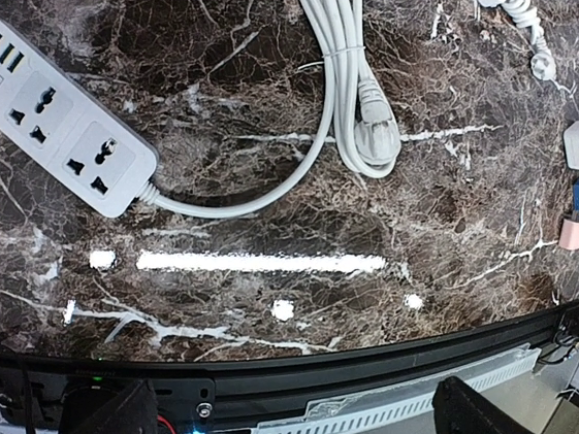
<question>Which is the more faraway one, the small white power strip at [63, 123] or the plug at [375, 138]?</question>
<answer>the plug</answer>
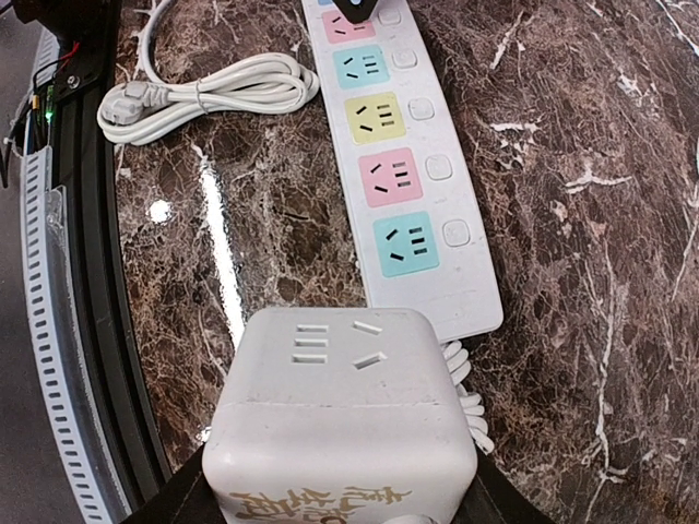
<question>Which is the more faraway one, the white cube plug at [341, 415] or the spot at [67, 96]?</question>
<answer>the spot at [67, 96]</answer>
